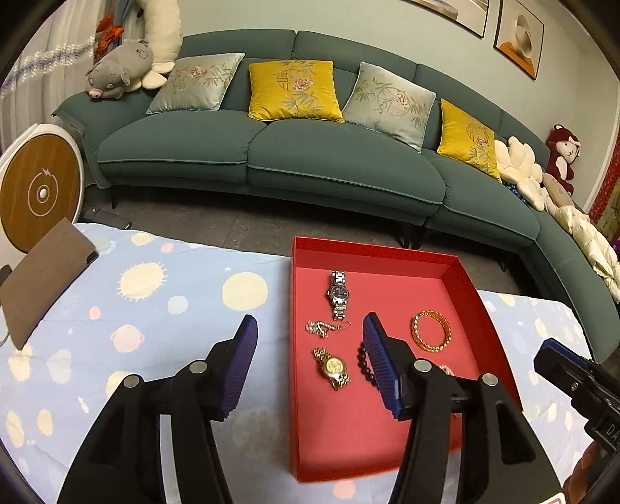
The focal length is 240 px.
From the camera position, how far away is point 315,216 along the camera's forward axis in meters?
1.078

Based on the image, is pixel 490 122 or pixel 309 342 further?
pixel 490 122

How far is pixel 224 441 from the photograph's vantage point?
147mm

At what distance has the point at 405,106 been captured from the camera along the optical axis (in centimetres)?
89.0

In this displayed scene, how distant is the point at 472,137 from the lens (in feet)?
3.030

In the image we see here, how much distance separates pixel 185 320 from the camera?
0.719 feet

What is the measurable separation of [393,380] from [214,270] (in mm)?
249

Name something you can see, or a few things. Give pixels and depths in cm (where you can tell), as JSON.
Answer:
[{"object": "small silver chain", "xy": [320, 328]}, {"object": "spotted blue cloth", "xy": [163, 310], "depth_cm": 22.0}, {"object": "silver watch", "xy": [338, 295], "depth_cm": 26.6}, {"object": "dark bead bracelet", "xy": [364, 366]}, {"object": "shallow red tray", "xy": [471, 289], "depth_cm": 26.8}, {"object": "gold watch", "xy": [334, 368], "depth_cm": 20.0}]

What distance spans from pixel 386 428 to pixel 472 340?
168 millimetres

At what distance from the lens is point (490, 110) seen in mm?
1003

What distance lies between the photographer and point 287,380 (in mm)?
200

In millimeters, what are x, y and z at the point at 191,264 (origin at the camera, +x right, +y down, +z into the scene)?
(-148, 5, 271)

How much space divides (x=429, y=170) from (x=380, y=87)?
510 millimetres

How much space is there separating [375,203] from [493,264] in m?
0.936

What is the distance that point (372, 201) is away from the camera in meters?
0.774

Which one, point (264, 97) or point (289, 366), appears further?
point (264, 97)

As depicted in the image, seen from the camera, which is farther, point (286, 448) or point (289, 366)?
point (289, 366)

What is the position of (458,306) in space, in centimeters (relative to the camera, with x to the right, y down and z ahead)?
(20.7, 6.5, 28.9)
